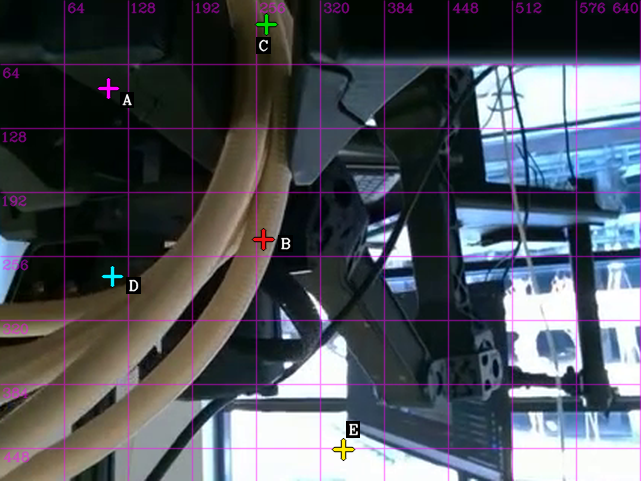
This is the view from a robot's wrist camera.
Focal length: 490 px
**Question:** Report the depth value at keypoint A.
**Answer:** ~6.5 centimetres

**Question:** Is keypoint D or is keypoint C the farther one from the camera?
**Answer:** keypoint D

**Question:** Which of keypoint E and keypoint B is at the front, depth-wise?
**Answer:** keypoint B

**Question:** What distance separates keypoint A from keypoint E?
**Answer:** ~345.4 centimetres

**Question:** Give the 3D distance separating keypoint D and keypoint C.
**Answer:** ~12.9 centimetres

